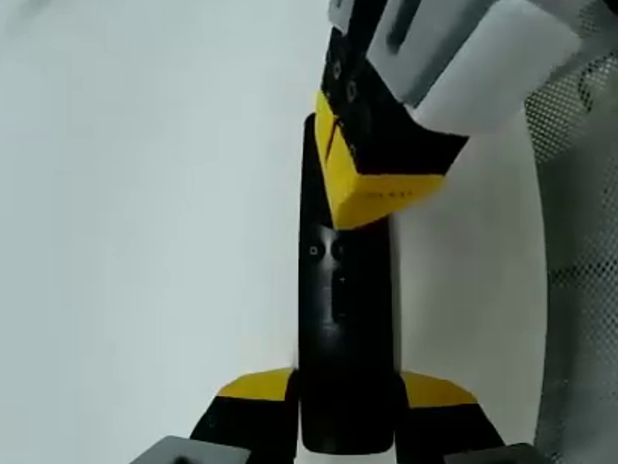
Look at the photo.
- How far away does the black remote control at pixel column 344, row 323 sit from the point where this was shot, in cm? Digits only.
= 12.0
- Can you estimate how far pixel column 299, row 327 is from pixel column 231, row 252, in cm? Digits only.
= 4.6
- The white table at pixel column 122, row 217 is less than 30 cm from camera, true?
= Yes
